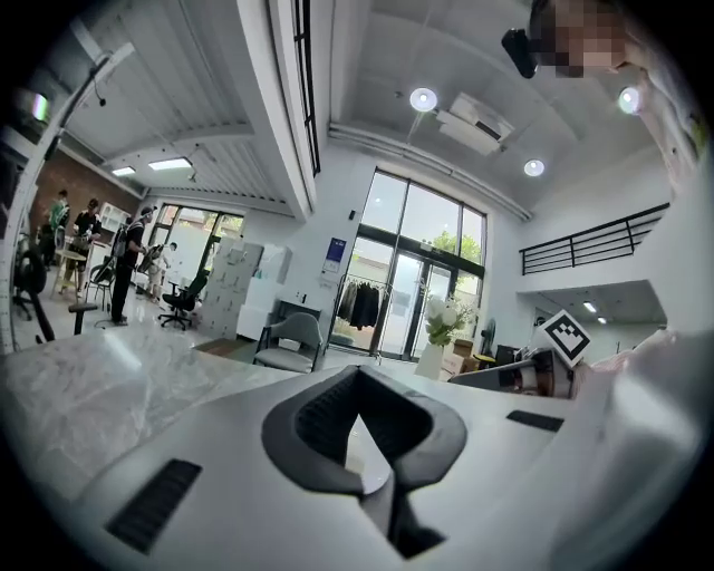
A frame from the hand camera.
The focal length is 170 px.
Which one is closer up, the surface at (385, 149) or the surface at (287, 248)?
surface at (287, 248)
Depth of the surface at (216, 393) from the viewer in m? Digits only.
0.28
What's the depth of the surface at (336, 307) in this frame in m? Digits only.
3.16
